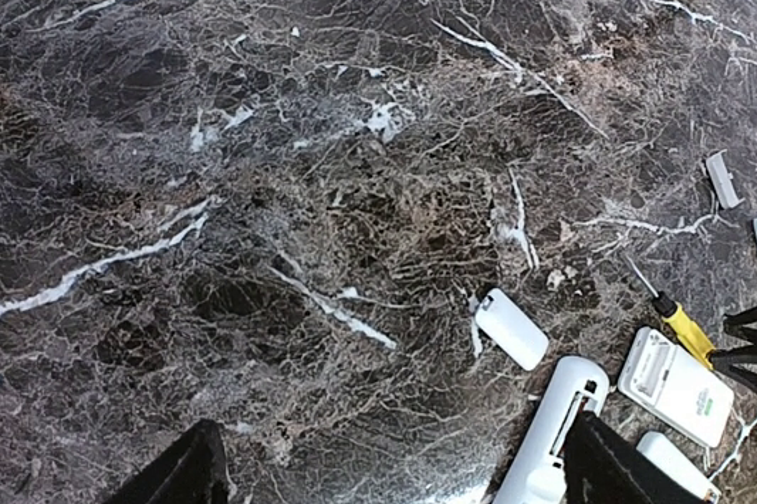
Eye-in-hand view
**Project the centers of the white remote at <531, 491> and the yellow-handled screwdriver at <689, 334> onto the image's horizontal axis. Which end of the resulting interval, left or right, comes from the yellow-handled screwdriver at <689, 334>?
A) left B) right**
B)

**To hold on to the yellow-handled screwdriver at <689, 334> with a single half-width crop, which side should I cut away, right or left?
A) right B) left**
B)

**If grasping right here misses the white remote at <531, 491>, should the retry be further to the right or left in the camera view?
A) right B) left**
A)

